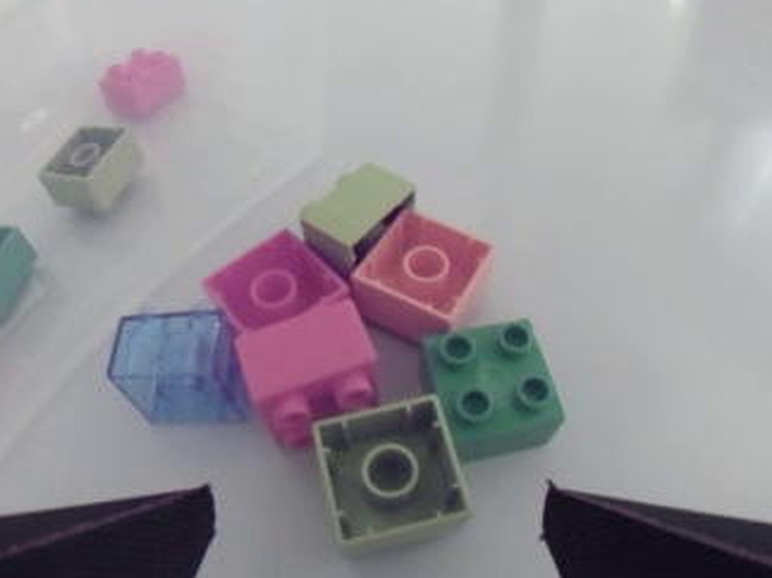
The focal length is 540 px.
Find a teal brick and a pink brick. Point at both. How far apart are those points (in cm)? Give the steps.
Teal brick: at (486, 376), depth ≈ 13.9 cm
Pink brick: at (307, 357), depth ≈ 13.0 cm
Difference across the image ≈ 4.6 cm
Depth difference = 13.9 − 13.0 = 0.9 cm
Total distance = √(difference across the image² + depth difference²) = √(4.6² + 0.9²) = 4.7 cm
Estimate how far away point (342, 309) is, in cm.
13.6
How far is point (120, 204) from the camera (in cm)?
20.2
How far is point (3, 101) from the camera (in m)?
0.263
